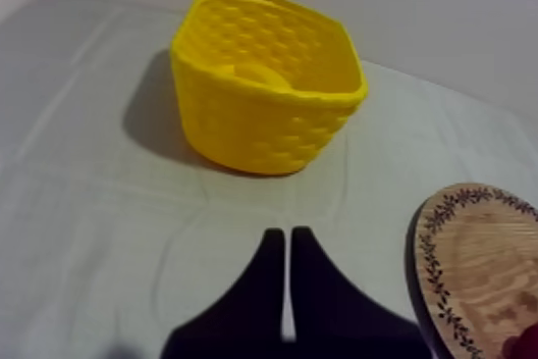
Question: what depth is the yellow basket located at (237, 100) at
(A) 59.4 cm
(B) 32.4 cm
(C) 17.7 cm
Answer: B

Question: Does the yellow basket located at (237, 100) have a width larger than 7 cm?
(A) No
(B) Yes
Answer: B

